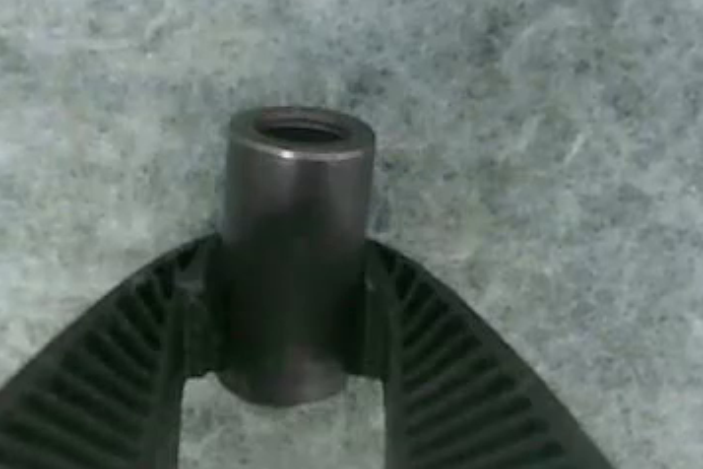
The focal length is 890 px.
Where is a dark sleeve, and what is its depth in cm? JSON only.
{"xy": [298, 219], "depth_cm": 11.4}
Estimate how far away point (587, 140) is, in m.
0.139
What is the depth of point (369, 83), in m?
0.133
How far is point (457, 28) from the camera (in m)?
0.132
